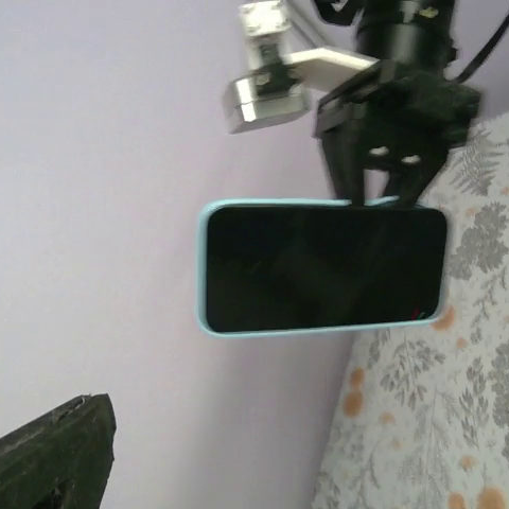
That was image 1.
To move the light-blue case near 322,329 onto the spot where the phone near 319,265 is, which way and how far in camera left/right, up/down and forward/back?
0.002 meters left, 0.037 meters up and 0.006 meters back
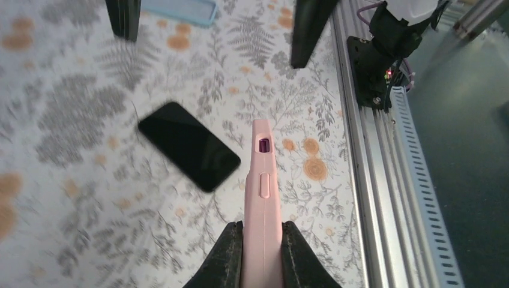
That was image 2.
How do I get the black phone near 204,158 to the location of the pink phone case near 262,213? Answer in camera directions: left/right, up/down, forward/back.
0.074 meters right, 0.002 meters down and 0.275 meters back
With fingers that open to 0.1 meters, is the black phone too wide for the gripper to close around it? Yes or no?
no
